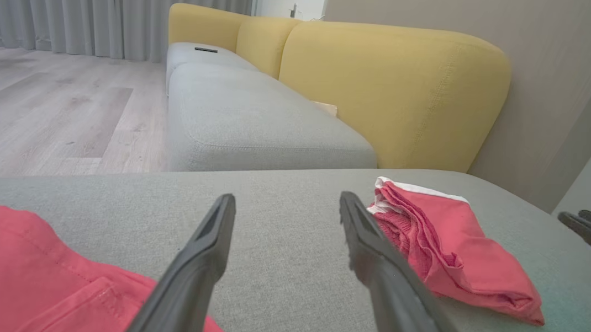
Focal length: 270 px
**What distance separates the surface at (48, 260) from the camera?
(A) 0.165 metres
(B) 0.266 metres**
(A)

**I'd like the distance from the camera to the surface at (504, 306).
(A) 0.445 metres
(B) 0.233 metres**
(B)

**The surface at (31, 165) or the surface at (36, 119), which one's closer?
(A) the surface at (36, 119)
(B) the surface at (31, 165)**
(B)

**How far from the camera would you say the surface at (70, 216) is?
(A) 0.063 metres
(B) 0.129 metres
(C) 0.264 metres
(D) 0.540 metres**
(C)

